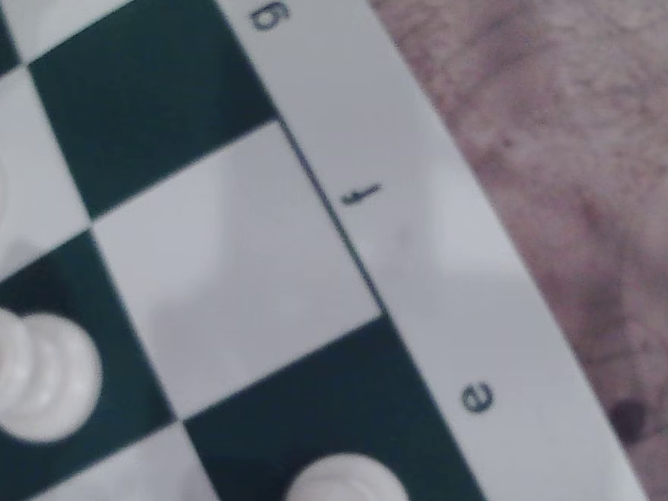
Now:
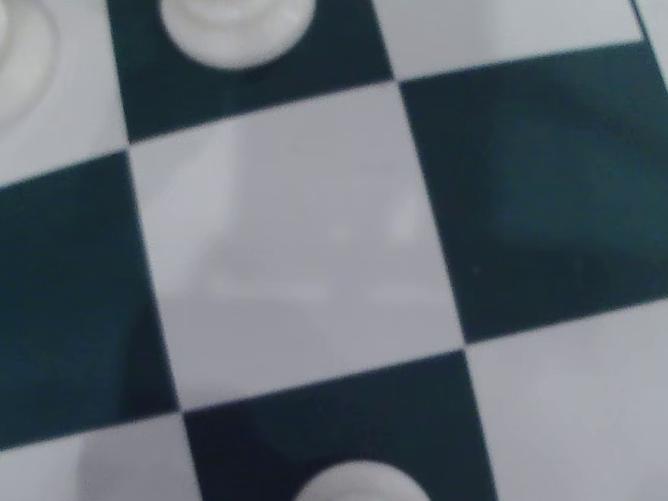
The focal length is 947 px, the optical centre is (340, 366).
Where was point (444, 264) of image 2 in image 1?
out of view
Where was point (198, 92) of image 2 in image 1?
[28, 467]
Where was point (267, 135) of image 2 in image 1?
[87, 494]
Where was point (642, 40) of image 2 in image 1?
[378, 317]
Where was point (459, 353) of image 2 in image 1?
out of view
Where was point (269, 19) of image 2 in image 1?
[57, 403]
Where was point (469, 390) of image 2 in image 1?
out of view
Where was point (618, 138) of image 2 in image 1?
[370, 422]
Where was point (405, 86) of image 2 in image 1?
[181, 426]
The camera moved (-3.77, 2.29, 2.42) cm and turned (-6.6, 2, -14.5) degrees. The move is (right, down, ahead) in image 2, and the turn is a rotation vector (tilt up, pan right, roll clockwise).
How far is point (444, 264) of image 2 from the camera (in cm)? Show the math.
In image 1: out of view, so can't triangulate
Depth ≈ 11.9 cm
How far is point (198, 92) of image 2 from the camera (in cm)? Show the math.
In image 1: (28, 467)
Lens distortion: too large to triangulate
Depth ≈ 12.1 cm
